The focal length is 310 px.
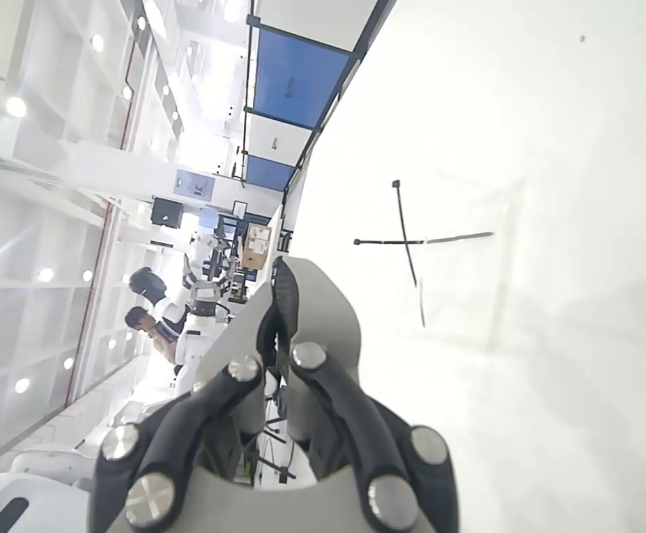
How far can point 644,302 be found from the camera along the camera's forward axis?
0.374 feet

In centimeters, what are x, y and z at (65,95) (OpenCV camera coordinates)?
(-322.2, -212.4, 370.0)

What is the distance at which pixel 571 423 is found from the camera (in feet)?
0.407

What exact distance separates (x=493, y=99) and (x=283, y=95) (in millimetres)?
3454

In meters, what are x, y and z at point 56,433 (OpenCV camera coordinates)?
(-3.768, 2.353, 3.949)

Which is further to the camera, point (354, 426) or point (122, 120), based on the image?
point (122, 120)

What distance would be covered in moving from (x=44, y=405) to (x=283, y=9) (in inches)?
228.11

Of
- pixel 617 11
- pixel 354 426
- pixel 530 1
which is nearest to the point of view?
pixel 354 426

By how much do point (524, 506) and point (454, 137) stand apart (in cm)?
22.9

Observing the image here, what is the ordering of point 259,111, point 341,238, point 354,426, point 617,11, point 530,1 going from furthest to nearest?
point 259,111, point 341,238, point 530,1, point 617,11, point 354,426

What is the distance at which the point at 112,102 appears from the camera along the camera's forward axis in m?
4.348

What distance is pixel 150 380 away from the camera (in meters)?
5.381

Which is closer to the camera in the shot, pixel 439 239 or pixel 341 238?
pixel 439 239

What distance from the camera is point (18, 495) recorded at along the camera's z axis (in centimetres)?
38.4

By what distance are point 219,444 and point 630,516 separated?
0.428 ft

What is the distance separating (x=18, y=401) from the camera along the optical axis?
12.305 feet

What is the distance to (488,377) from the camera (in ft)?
0.533

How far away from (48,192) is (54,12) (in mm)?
2031

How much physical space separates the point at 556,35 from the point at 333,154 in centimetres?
49.7

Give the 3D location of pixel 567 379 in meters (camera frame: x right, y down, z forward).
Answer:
(0.096, 0.045, 0.129)

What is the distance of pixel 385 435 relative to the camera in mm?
68

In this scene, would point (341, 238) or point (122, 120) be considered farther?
point (122, 120)

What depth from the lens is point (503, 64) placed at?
213 millimetres
